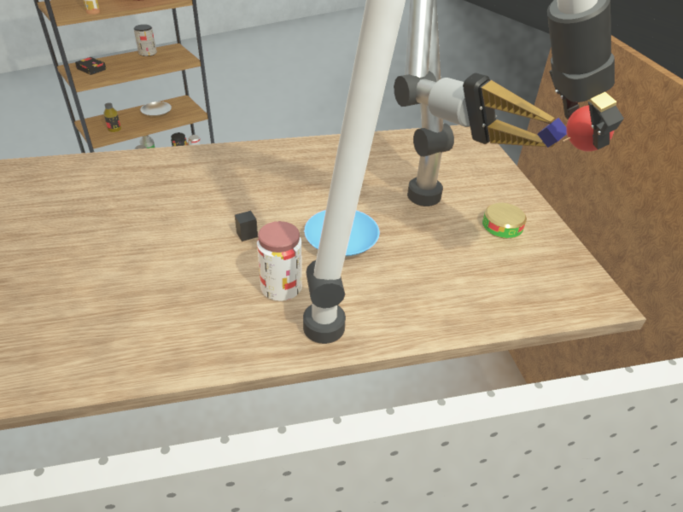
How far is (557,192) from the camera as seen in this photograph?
57.38 inches

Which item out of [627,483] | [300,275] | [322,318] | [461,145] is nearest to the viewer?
[627,483]

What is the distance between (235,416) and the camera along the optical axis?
5.302 feet

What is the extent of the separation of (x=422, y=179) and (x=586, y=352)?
2.166 feet

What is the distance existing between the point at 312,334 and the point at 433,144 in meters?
0.471

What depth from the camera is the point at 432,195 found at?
3.879 feet

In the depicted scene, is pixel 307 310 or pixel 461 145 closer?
pixel 307 310

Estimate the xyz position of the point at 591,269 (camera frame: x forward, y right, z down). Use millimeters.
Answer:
(1068, 484, 26)

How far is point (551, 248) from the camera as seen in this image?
1110 mm

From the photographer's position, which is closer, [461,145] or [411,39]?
[411,39]

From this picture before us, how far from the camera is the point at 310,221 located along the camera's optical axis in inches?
43.48

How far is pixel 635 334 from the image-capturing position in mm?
1229

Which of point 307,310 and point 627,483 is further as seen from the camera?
point 307,310

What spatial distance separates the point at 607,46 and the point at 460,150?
0.763 metres

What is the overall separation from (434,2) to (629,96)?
0.478 metres

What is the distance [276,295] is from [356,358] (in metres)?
0.184

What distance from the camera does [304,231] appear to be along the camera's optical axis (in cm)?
112.3

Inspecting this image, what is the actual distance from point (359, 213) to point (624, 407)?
0.773 m

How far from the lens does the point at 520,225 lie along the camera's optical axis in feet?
3.647

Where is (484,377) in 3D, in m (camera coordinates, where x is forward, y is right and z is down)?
(1.753, 0.455, 0.387)

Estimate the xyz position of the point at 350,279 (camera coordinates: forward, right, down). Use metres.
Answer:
(1.021, 0.017, 0.044)

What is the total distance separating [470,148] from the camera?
1400 mm

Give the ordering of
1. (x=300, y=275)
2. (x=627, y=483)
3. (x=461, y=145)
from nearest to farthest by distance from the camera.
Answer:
(x=627, y=483)
(x=300, y=275)
(x=461, y=145)
